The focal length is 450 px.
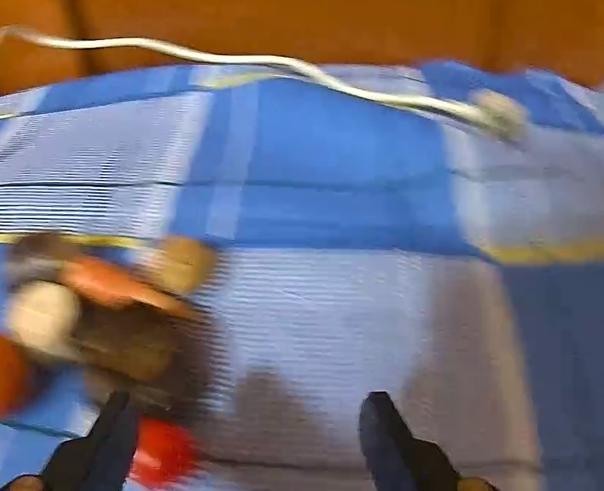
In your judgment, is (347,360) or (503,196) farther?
(503,196)

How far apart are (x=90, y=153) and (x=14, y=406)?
7.49 inches

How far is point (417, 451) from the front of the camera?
84mm

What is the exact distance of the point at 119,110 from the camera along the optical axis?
0.322 metres

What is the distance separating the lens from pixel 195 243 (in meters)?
0.198

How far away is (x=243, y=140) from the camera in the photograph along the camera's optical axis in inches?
11.11

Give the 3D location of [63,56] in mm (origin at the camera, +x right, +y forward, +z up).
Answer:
(-231, 374, 195)

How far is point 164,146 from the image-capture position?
28.3 cm

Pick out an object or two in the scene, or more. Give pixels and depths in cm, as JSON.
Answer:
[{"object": "little red tomato", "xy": [165, 452], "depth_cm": 12.8}, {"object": "plug", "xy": [499, 114], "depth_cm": 27.5}, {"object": "dark lumpy fruit", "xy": [131, 350], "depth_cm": 15.0}]

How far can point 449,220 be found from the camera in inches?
9.05

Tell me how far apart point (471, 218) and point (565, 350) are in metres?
0.085

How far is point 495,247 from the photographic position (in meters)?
0.218

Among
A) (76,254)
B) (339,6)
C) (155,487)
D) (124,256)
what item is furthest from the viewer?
(339,6)

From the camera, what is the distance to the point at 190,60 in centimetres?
36.0

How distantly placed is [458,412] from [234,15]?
354mm

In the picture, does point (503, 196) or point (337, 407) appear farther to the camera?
point (503, 196)

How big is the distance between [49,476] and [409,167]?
0.228 m

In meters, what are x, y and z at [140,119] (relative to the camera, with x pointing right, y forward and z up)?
(-0.118, 0.311, 0.096)
